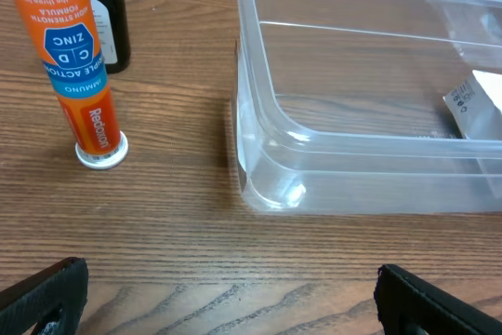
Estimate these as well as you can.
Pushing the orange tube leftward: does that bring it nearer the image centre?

no

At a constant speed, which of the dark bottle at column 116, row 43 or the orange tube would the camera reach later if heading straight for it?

the dark bottle

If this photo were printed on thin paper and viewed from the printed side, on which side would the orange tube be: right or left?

left

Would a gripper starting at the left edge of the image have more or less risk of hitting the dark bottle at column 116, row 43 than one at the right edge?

more

